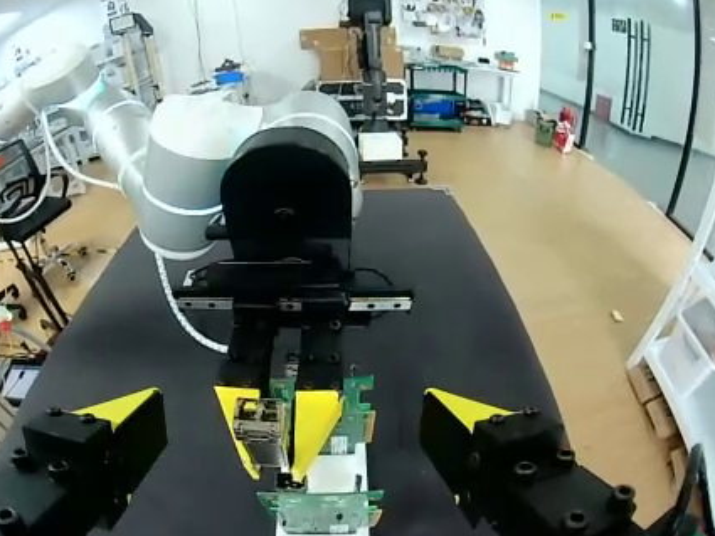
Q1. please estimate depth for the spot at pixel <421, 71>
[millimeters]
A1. Maybe 3278 millimeters.

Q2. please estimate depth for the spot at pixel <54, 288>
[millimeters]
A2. Maybe 1623 millimeters.

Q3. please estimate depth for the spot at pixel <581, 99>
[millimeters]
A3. Maybe 3224 millimeters.

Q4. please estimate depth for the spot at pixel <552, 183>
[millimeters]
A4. Maybe 2551 millimeters.

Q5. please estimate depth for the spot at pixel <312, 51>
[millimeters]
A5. Maybe 3100 millimeters.

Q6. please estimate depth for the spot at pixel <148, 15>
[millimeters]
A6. Maybe 2567 millimeters.

